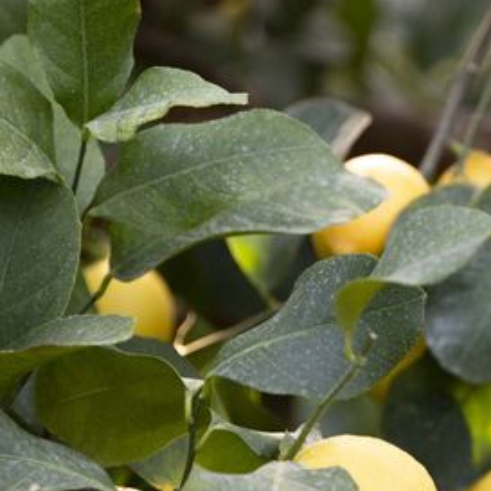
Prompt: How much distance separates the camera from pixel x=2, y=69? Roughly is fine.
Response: Looking through the camera, pixel x=2, y=69 is about 1.10 m away.

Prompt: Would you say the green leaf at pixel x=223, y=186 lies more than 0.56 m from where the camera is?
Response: yes

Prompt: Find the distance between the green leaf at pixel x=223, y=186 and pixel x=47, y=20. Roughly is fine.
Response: Between the green leaf at pixel x=223, y=186 and pixel x=47, y=20, the distance is 0.10 m.

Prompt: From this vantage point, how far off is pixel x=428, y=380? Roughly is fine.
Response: The distance between the lens and pixel x=428, y=380 is 1.27 m.

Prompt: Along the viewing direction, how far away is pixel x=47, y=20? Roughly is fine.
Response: The photo places pixel x=47, y=20 at a depth of 1.10 m.

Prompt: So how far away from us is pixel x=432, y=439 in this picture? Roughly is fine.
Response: From the viewpoint of this photo, pixel x=432, y=439 is 1.25 m away.

